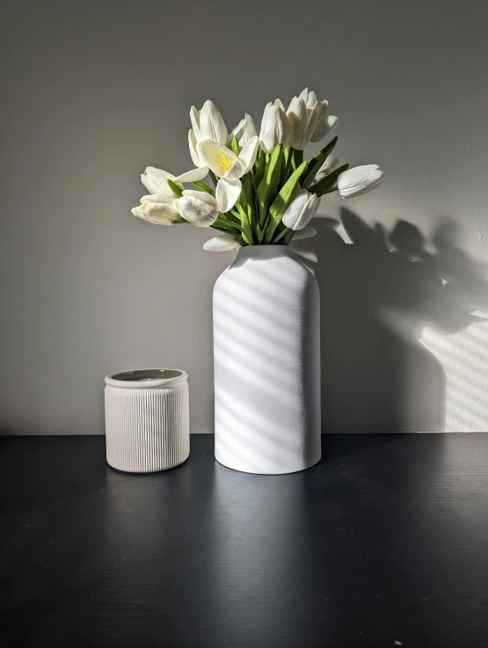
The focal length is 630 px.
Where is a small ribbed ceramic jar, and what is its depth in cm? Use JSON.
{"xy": [147, 419], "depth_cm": 67.1}
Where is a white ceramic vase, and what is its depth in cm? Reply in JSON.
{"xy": [266, 363], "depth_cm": 66.6}
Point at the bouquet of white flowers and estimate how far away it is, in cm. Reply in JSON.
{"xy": [255, 175], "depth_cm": 68.1}
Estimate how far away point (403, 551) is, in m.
0.525
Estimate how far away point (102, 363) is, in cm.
81.9
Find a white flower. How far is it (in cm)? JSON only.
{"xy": [229, 169], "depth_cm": 64.5}
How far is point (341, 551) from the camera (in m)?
0.525
